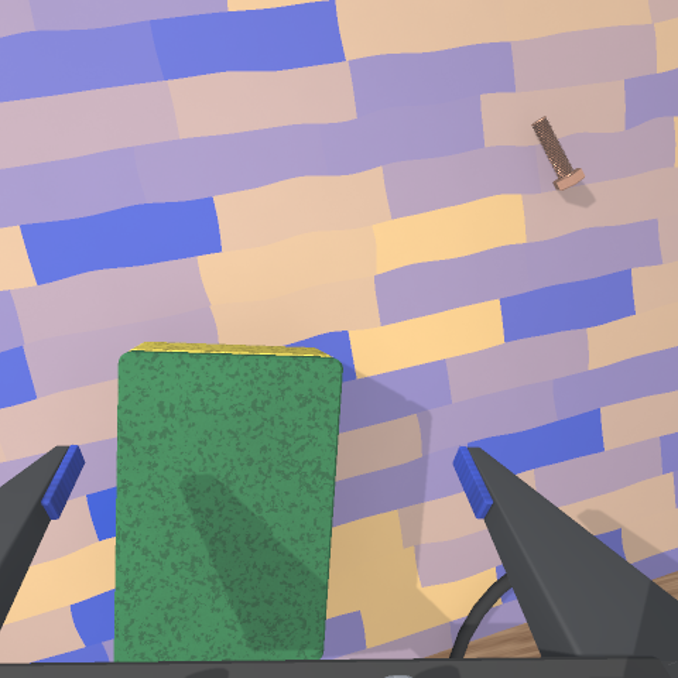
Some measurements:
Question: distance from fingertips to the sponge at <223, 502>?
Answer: My estimate: 3.8 centimetres.

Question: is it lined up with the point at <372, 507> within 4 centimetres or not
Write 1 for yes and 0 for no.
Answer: 0

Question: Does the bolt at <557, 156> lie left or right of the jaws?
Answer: For the bolt at <557, 156>, it's right.

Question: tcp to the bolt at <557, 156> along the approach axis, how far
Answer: 10.7 centimetres more.

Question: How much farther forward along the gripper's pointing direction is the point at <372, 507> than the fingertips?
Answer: 3.1 centimetres forward.

